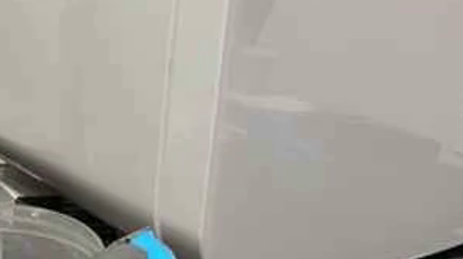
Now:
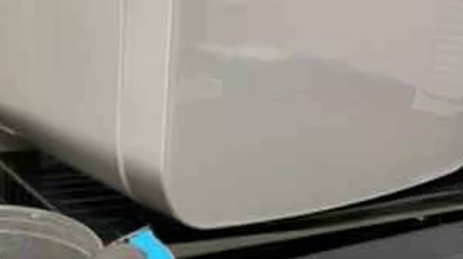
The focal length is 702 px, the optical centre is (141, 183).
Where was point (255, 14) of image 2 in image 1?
[295, 80]
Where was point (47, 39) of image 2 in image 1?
[83, 92]
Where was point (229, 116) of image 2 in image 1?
[264, 179]
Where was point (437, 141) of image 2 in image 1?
out of view
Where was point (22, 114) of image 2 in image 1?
[52, 163]
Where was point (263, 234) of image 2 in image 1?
out of view
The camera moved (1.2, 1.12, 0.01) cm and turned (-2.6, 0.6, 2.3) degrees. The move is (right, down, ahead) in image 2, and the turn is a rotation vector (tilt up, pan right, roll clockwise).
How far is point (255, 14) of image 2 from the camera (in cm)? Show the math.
In image 1: (295, 80)
Lens distortion: small
Without the rotation = (295, 80) rotated by (2.6, -0.6, -2.3) degrees = (284, 41)
Shift in x = 284 - 255 = 29 px
Pixels from centre = 284 - 141 = 143 px
Depth = (focal length * move right - pixels from centre * move ahead) / shift = (702 * 1.2 - 143 * 0.01) / 29 = (842.4 - 1.43) / 29 = 840.97 / 29 = 29.0 cm
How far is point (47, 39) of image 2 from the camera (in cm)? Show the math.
In image 1: (83, 92)
Lens distortion: small
Without the rotation = (83, 92) rotated by (2.6, -0.6, -2.3) degrees = (71, 62)
Shift in x = 71 - 47 = 24 px
Pixels from centre = 71 - 141 = -70 px
Depth = (focal length * move right - pixels from centre * move ahead) / shift = (702 * 1.2 - (-70) * 0.01) / 24 = (842.4 - (-0.7)) / 24 = 843.1 / 24 = 35.1 cm
